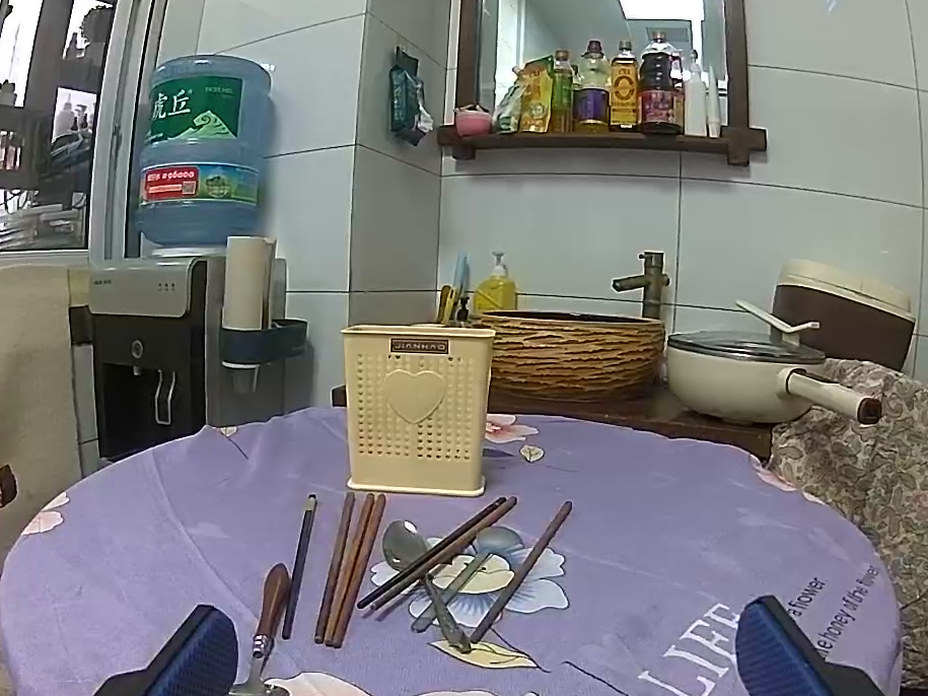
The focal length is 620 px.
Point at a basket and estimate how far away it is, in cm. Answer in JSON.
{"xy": [419, 380], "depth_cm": 56.6}
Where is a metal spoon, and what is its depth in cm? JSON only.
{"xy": [402, 541], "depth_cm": 45.0}
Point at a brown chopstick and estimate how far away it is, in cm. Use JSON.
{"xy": [566, 509], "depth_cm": 54.9}
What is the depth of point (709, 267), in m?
1.32
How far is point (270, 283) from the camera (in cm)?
103.1
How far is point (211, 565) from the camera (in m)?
0.41
